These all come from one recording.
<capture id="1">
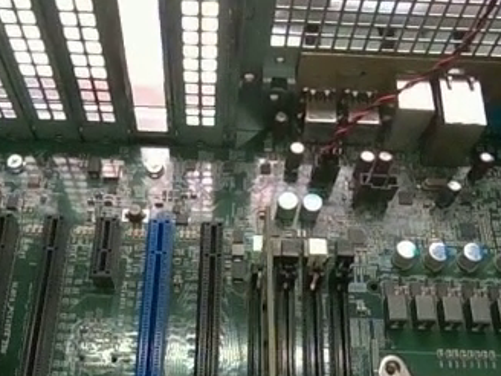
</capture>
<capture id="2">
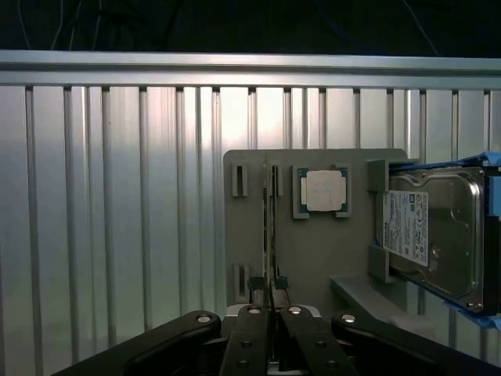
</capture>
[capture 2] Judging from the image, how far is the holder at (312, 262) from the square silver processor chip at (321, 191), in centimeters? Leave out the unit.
8.1
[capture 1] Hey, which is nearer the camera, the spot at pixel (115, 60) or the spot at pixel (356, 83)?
spot at pixel (115, 60)
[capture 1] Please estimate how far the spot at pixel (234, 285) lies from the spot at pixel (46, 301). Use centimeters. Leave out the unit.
7.1
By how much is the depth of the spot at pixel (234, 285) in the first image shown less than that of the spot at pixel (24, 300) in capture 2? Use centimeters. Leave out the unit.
10.2
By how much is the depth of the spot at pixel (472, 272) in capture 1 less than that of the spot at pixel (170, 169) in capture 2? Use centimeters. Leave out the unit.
10.0
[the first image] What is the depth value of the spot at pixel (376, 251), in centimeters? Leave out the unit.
24.3
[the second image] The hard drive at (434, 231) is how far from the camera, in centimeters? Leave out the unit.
24.2
